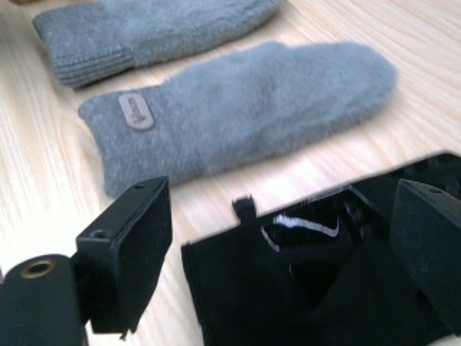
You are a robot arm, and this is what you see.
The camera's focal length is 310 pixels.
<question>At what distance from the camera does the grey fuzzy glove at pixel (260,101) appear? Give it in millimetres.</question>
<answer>Approx. 211mm.</answer>
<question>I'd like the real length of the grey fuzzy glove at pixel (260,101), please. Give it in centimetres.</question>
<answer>Approx. 21.2cm.</answer>
